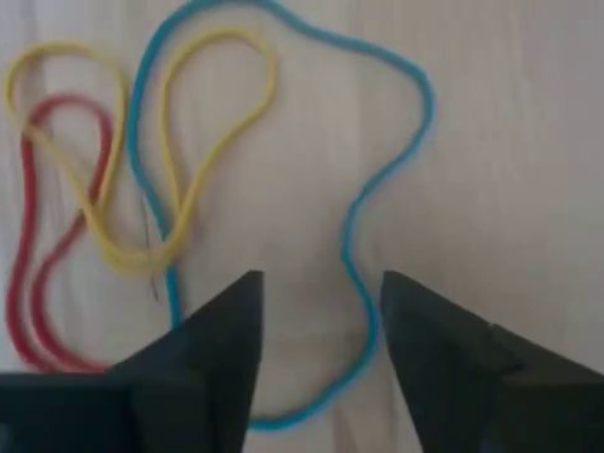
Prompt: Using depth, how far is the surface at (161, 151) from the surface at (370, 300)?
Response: 7.6 centimetres

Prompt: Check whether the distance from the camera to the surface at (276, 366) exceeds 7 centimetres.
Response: yes

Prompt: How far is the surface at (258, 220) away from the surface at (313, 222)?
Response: 1.6 centimetres

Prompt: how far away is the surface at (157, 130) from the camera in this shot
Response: 12.1 centimetres

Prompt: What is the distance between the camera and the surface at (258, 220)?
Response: 12.0 centimetres

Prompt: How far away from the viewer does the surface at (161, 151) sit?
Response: 12.1 centimetres

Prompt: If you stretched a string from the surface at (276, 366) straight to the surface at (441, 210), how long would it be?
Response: 6.6 centimetres

